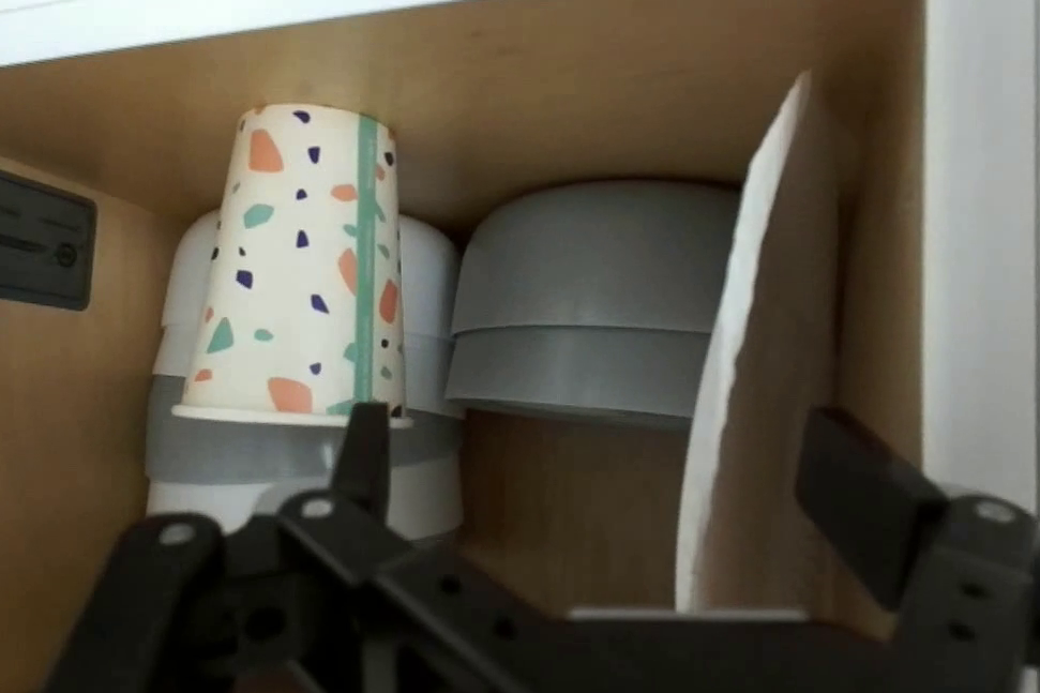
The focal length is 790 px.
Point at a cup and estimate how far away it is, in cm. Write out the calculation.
Location: (301, 319)
Endpoints: (291, 423), (302, 105)
Apparent size = √((302 − 291)² + (423 − 105)²) = 318 px
Physical size ≈ 11.1 cm
Depth = focal length × physical size / apparent size = 790 × 11.1 / 318 = 27.6 cm
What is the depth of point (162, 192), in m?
0.405
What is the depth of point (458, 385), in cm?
34.8
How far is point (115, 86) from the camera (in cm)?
27.1
